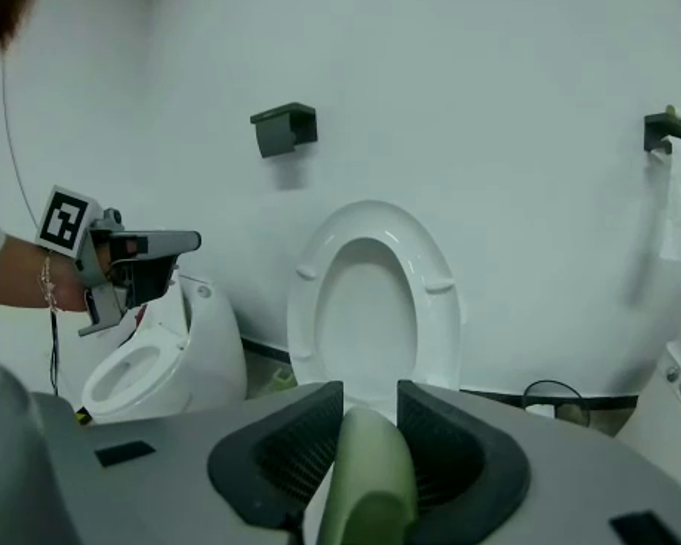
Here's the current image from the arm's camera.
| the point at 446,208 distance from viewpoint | 55.4 centimeters |
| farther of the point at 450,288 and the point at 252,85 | The point at 252,85 |
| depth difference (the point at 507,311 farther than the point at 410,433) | 48.9 centimeters |
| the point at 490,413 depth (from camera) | 6.2 centimeters |
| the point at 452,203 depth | 54.3 centimeters |
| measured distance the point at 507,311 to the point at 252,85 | 116.3 centimeters |
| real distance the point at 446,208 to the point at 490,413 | 59.2 centimeters |
